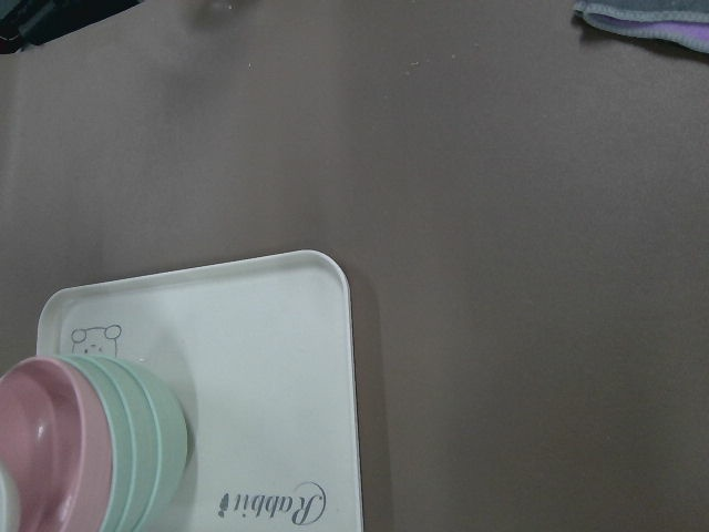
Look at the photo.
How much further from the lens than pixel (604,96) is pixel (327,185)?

Approximately 6.8 cm.

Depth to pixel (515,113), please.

Approximately 33.2 cm.

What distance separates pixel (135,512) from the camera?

Approximately 31.6 cm.

